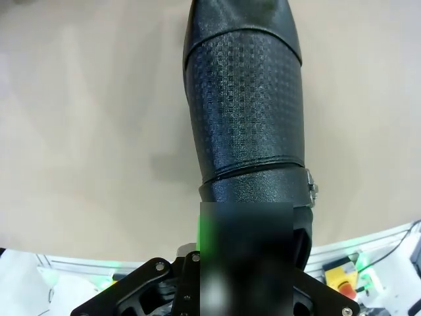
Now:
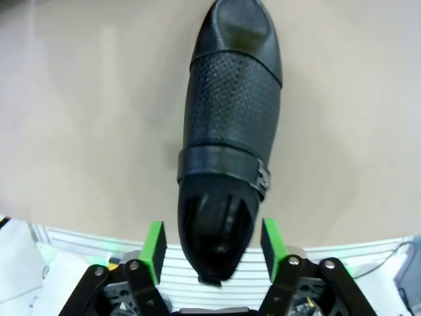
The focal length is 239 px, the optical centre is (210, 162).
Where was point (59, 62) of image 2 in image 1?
[22, 75]
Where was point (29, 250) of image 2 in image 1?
[31, 274]
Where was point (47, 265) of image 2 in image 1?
[51, 288]
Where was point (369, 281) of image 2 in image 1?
[386, 265]
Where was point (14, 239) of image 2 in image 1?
[15, 264]
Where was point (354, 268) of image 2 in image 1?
[370, 254]
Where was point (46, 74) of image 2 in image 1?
[10, 90]
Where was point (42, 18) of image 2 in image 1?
[0, 29]
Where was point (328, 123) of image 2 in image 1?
[338, 106]
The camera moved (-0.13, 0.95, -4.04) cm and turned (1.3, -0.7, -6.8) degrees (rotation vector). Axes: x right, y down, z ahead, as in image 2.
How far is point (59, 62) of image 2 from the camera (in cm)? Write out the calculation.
Same point in image 1: (22, 75)
Lens distortion: too large to triangulate
Depth by eye ≈ 21.7 cm
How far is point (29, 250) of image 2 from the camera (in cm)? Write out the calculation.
Same point in image 1: (31, 274)
Lens distortion: too large to triangulate
Depth by eye ≈ 55.9 cm
